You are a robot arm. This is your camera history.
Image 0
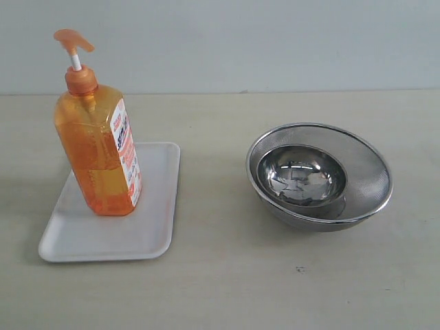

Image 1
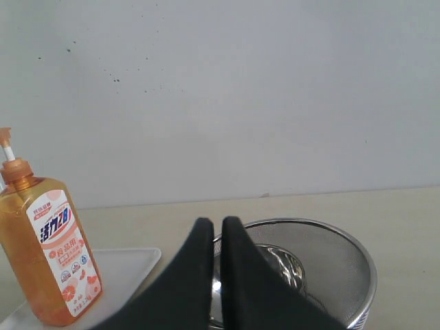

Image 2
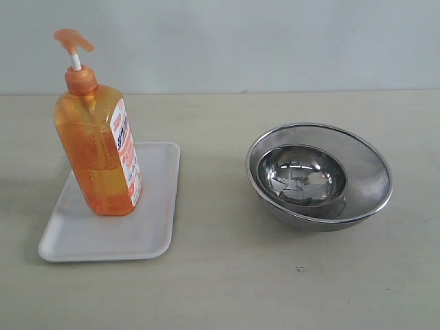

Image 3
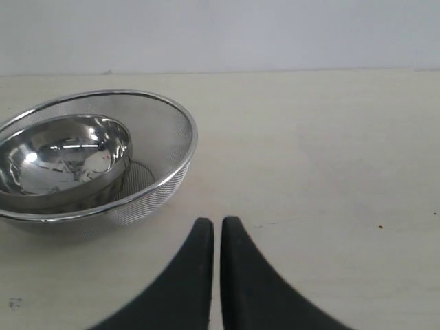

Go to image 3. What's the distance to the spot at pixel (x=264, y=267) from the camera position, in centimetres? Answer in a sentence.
The estimated depth of the spot at pixel (x=264, y=267) from the camera is 8.4 cm.
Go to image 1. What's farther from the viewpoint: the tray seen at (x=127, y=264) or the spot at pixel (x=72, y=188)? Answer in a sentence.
Of the tray seen at (x=127, y=264) and the spot at pixel (x=72, y=188), the more distant from the viewpoint is the spot at pixel (x=72, y=188).
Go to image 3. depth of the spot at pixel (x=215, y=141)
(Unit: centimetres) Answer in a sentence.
In camera coordinates, the spot at pixel (x=215, y=141) has a depth of 48.0 cm.
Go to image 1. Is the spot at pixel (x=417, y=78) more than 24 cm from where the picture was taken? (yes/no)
Yes.
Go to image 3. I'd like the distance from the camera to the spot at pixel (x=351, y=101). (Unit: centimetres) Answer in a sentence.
The spot at pixel (x=351, y=101) lies at roughly 57.2 cm from the camera.
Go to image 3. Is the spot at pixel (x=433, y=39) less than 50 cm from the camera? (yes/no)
No.
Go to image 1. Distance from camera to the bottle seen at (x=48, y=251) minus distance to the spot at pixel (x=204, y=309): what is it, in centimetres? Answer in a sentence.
Depth-wise, the bottle seen at (x=48, y=251) exceeds the spot at pixel (x=204, y=309) by 34.5 cm.
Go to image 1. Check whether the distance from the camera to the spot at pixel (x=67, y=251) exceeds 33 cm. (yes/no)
Yes.
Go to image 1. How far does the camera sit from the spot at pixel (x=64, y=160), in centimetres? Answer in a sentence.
The distance from the camera to the spot at pixel (x=64, y=160) is 88.4 cm.
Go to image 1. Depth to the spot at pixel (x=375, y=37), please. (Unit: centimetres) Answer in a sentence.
The spot at pixel (x=375, y=37) is at a depth of 57.6 cm.
